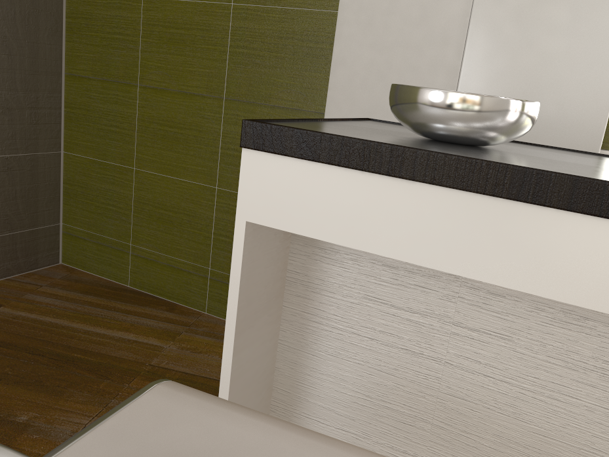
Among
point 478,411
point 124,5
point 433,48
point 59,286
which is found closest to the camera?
point 478,411

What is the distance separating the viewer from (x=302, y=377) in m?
1.40

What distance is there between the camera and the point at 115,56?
2.96 meters

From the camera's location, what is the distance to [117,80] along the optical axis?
117 inches

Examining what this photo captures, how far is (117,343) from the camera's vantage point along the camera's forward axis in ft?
8.37

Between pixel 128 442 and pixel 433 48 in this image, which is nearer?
pixel 128 442

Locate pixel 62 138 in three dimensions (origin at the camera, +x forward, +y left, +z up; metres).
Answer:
(3.22, 1.34, 0.50)

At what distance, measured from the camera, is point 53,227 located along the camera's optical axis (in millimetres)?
3300

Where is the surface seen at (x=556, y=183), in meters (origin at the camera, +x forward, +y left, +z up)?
(0.87, -0.38, 0.07)

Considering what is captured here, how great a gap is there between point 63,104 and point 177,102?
787mm

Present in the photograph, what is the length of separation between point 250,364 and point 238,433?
50 cm

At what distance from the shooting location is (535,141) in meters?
2.13

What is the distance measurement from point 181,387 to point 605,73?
1814 millimetres

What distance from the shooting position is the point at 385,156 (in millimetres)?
988

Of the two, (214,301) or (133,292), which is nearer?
(214,301)

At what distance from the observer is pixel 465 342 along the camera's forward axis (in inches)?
47.1

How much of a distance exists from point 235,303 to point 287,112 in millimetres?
1527

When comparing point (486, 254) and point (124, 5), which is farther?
point (124, 5)

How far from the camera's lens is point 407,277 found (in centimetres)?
123

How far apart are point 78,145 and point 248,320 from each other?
232cm

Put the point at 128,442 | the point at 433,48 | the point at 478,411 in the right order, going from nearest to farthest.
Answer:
the point at 128,442 < the point at 478,411 < the point at 433,48

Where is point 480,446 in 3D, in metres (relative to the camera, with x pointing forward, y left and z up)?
(1.22, -0.37, -0.46)

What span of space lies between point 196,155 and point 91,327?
0.94 meters
